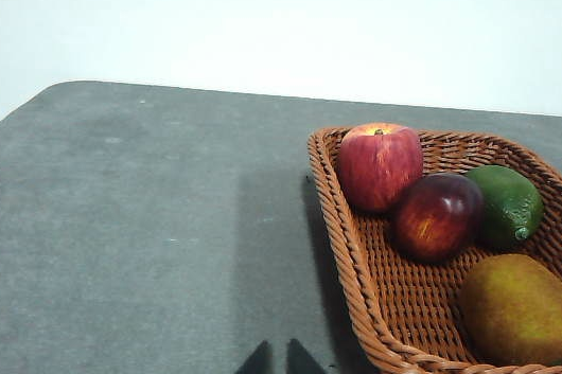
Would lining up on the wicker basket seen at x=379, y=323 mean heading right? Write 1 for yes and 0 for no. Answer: 1
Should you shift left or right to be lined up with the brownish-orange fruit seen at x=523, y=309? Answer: right
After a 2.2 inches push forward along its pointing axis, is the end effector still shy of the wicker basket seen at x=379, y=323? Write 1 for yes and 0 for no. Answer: 1
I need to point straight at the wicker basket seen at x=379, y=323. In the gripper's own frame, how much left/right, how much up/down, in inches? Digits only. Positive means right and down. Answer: [1.7, 1.6]
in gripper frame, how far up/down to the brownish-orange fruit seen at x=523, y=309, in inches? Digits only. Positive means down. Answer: 2.1
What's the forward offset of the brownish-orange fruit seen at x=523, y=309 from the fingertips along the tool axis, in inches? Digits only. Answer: 4.7
